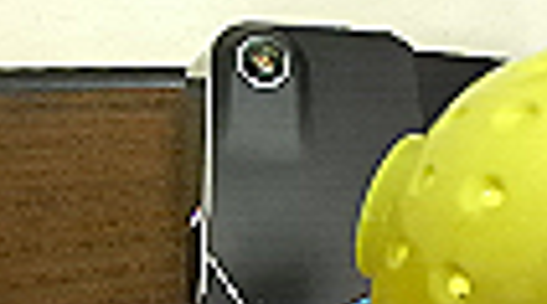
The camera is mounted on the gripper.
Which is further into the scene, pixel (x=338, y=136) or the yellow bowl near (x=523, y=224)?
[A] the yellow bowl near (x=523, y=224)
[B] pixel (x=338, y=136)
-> B
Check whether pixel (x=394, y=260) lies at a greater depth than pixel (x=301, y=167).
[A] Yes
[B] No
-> B
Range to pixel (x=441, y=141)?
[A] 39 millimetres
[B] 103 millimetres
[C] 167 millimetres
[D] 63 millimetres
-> B
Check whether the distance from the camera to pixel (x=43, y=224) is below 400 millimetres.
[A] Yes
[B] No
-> B
